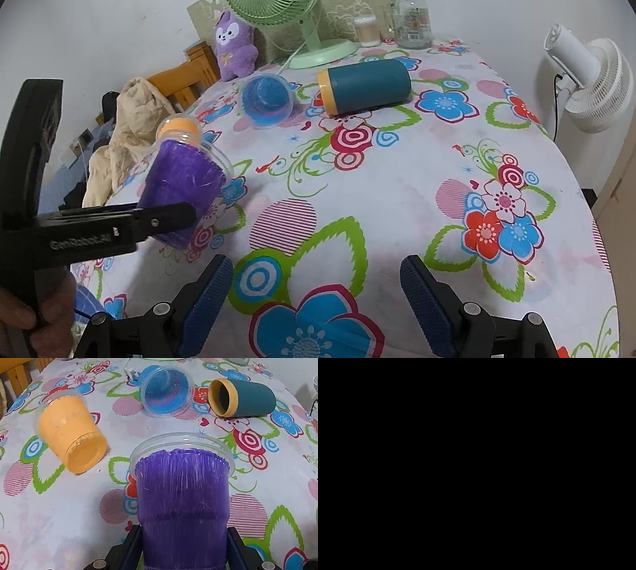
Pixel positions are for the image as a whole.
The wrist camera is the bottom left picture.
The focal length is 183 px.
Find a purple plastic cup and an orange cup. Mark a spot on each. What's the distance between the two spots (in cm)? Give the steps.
Purple plastic cup: at (182, 512), depth ≈ 9.3 cm
Orange cup: at (73, 436), depth ≈ 15.2 cm
Difference across the image ≈ 12.2 cm
Depth difference = 15.2 - 9.3 = 5.9 cm
Total distance = sqrt(difference across the image^2 + depth difference^2) = sqrt(12.2^2 + 5.9^2) = 13.6 cm
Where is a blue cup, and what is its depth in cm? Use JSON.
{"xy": [166, 391], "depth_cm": 28.1}
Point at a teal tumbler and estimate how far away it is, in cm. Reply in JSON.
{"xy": [242, 398], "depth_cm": 23.9}
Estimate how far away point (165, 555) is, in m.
0.091
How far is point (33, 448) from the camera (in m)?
0.200
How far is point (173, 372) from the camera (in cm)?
22.7
